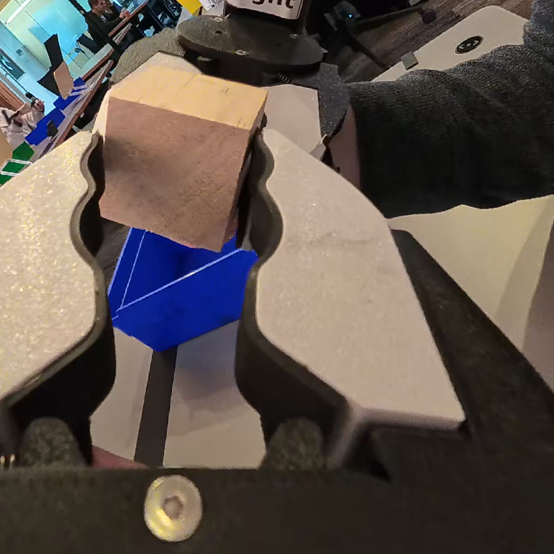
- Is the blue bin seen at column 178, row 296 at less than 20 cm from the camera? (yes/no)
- No
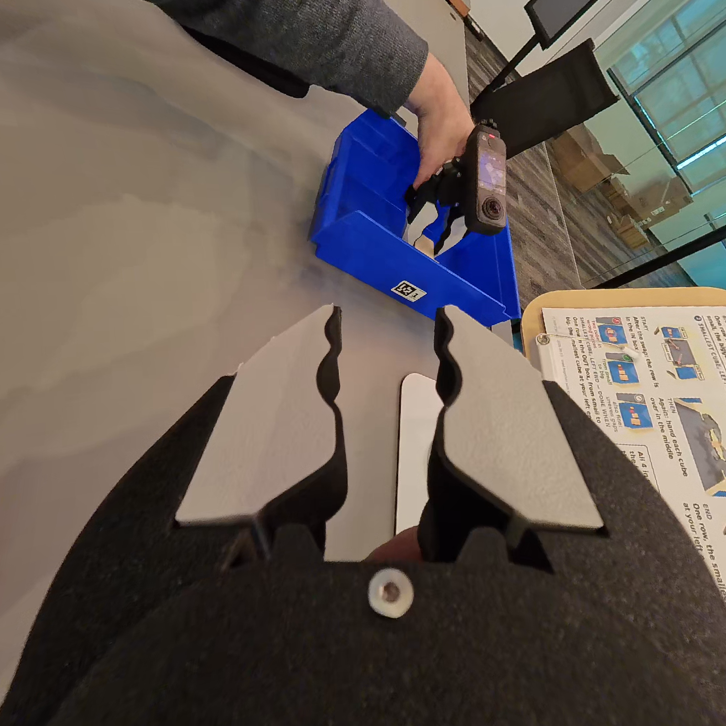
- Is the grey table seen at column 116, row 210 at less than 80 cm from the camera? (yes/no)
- Yes
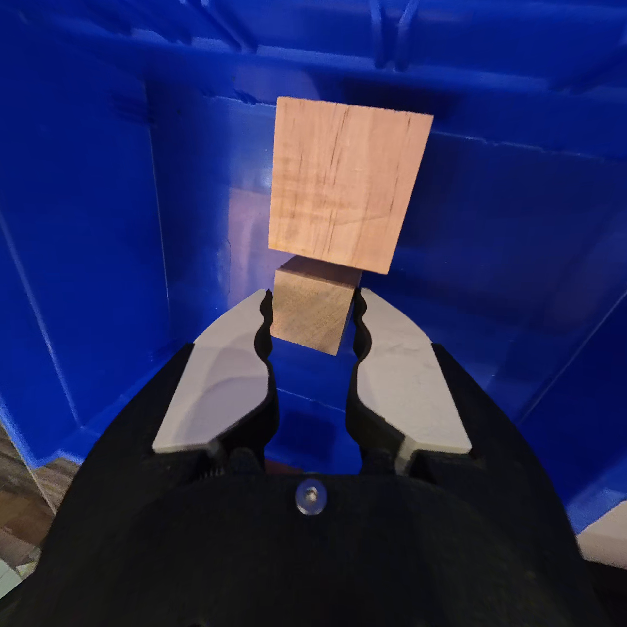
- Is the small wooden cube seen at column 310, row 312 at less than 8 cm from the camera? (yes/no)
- No
